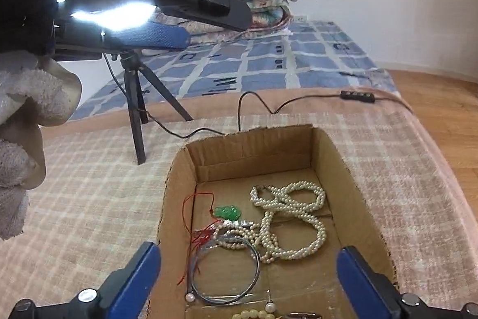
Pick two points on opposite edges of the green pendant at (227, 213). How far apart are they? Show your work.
Actual size ≈ 3.1 cm
Edges: (213, 213), (240, 213)
Size in pixels = 240 - 213 = 27 px
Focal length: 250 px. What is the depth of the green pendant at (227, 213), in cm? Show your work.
Distance = focal length · actual size / size in pixels = 250 · 3.1 / 27 = 28.7 cm
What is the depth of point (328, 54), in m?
0.729
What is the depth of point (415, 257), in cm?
20.2
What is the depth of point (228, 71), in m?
0.690
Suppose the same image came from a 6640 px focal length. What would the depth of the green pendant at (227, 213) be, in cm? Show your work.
Distance = focal length · actual size / size in pixels = 6640 · 3.1 / 27 = 762.4 cm
